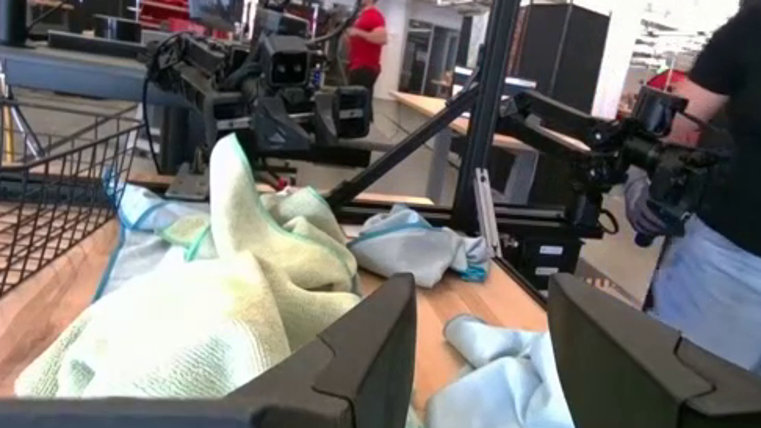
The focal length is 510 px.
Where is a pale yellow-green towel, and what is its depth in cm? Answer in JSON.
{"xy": [212, 317], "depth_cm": 24.1}
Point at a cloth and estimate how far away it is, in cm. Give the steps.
Position in the image: (400, 246)
Opposite edges: (362, 228), (483, 279)
Apparent size = √((483 − 362)² + (279 − 228)²) = 131 px
Physical size ≈ 16.9 cm
Depth = focal length × physical size ÷ apparent size = 510 × 16.9 ÷ 131 = 65.8 cm
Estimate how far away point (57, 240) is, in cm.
54.8
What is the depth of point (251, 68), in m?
0.61
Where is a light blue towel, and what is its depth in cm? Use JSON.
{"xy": [498, 409], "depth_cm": 38.7}
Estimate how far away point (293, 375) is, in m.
0.06
